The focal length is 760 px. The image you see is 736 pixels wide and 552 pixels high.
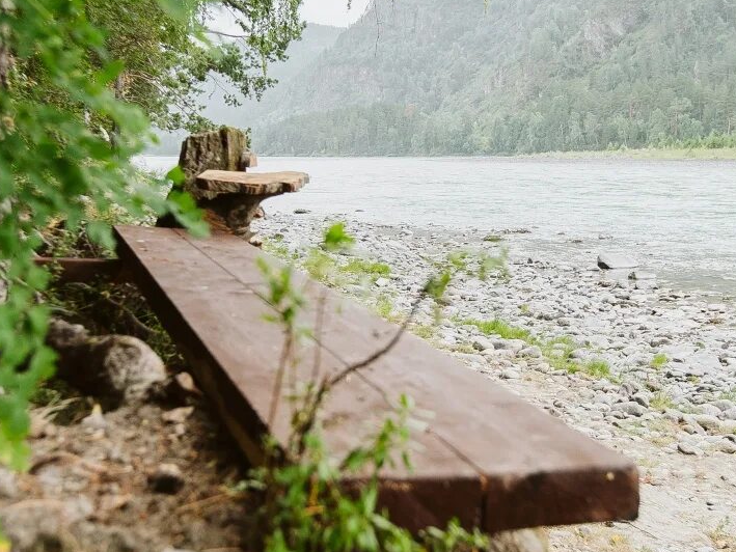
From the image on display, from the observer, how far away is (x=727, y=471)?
204 inches

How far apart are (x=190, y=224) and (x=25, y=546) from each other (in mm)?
656

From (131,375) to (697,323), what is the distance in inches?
355

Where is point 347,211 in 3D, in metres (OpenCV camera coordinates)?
(-0.69, -2.41, 28.07)

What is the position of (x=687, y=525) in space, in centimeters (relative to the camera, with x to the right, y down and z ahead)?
(185, 144, 433)

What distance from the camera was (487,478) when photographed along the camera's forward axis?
151 cm

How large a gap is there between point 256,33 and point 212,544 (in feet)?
33.2

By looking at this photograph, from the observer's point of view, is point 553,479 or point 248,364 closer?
point 553,479

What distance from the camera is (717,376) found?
24.5 feet

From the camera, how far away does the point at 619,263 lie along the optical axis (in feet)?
47.0

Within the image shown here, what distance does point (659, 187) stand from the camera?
3611cm

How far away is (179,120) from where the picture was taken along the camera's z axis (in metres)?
15.2

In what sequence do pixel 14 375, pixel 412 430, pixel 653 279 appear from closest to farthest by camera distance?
pixel 14 375 → pixel 412 430 → pixel 653 279

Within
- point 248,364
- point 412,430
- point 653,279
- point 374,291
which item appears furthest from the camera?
point 653,279

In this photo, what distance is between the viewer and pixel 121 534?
1.57 metres

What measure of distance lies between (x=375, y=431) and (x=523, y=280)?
459 inches

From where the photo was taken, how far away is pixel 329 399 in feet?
5.94

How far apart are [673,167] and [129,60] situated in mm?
52461

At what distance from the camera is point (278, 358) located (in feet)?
6.83

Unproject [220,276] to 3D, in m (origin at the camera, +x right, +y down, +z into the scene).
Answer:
(-0.59, 0.00, 3.20)

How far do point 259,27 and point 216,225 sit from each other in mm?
6470

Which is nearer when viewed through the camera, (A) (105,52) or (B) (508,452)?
(B) (508,452)

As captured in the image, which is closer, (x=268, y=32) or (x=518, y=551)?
(x=518, y=551)
